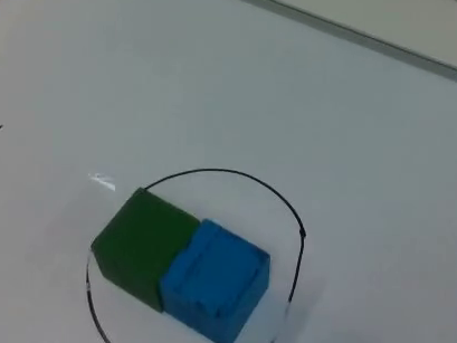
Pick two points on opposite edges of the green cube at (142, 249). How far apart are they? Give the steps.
Actual size ≈ 6.2 cm
Opposite edges: (122, 287), (167, 204)
Size in the image = √((167 - 122)² + (287 - 204)²) = 94 px
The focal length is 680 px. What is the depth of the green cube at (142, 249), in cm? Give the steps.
Depth = focal length × actual size / size in the image = 680 × 6.2 / 94 = 44.9 cm
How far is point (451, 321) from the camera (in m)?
0.45
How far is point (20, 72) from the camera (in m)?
0.58
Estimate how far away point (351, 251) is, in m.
0.48
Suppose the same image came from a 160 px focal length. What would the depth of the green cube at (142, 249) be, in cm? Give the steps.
Depth = focal length × actual size / size in the image = 160 × 6.2 / 94 = 10.6 cm
